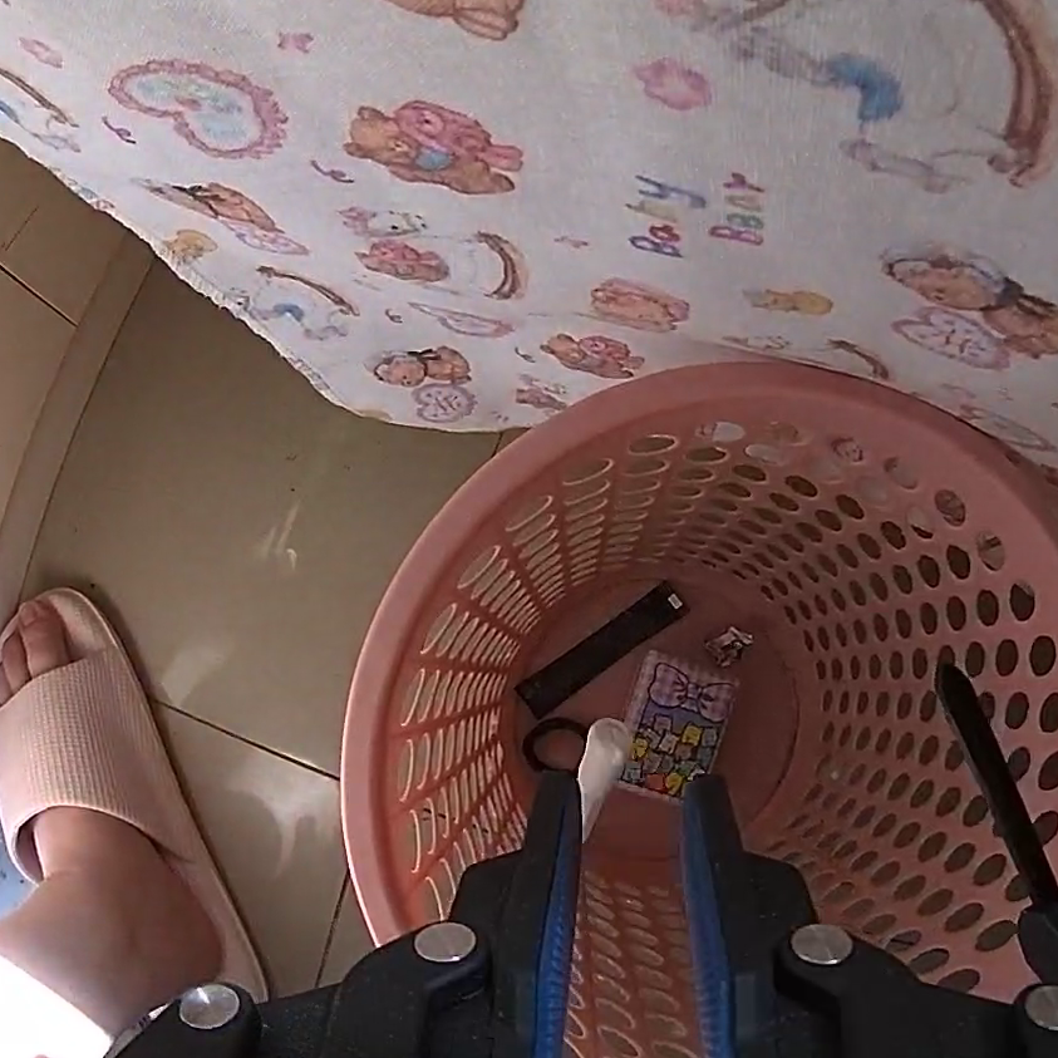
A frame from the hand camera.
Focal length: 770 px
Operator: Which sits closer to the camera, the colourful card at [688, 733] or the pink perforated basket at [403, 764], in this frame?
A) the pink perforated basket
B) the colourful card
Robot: A)
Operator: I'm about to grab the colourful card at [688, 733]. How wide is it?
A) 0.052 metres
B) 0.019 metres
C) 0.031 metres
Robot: A)
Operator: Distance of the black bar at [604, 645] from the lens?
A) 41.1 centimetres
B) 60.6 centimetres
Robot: A)
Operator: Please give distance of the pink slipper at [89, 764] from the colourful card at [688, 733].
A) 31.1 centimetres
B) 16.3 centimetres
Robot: A)
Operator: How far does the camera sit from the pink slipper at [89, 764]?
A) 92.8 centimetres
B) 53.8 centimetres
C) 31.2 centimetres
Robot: C)
